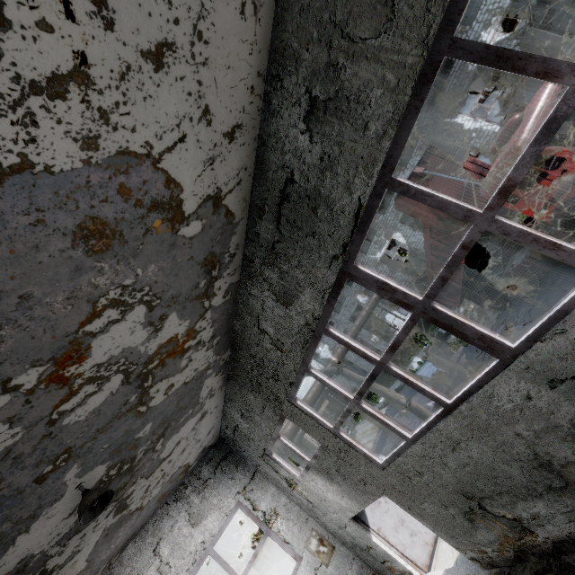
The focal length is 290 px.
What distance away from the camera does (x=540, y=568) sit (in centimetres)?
481

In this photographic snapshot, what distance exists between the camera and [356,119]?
3305mm

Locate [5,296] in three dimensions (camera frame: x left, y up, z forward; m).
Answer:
(2.34, -0.07, 2.39)

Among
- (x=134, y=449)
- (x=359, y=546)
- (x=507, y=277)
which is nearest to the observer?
(x=134, y=449)

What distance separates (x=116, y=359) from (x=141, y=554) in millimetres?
7805

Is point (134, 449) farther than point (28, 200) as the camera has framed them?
Yes

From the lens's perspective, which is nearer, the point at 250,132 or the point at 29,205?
the point at 29,205

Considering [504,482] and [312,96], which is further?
[504,482]

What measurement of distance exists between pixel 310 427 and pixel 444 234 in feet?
26.2

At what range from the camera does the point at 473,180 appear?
33.6 feet

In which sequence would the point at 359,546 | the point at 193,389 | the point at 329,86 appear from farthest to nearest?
1. the point at 359,546
2. the point at 193,389
3. the point at 329,86

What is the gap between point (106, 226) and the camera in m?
2.83

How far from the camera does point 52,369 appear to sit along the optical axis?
10.2 feet

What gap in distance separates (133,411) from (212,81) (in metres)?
5.02

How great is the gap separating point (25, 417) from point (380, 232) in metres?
28.4

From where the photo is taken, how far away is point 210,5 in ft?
8.61

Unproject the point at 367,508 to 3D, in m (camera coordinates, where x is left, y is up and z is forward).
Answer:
(-2.31, -6.32, 8.24)

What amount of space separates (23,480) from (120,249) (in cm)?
320

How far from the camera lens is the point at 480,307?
14031 mm

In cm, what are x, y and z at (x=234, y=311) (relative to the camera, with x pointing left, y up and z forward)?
(117, -52, 627)

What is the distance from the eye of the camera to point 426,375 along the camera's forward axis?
18.2m

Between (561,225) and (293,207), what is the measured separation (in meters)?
7.64

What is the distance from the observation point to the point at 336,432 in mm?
6465
